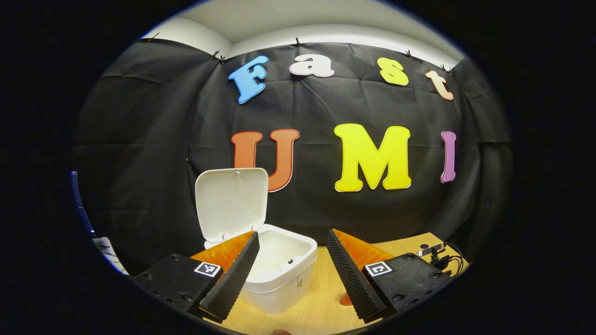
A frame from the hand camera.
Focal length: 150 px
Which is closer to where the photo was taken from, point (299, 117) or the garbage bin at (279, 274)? The garbage bin at (279, 274)
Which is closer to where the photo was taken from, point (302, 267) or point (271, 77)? Point (302, 267)
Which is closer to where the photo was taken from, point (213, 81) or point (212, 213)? Point (212, 213)
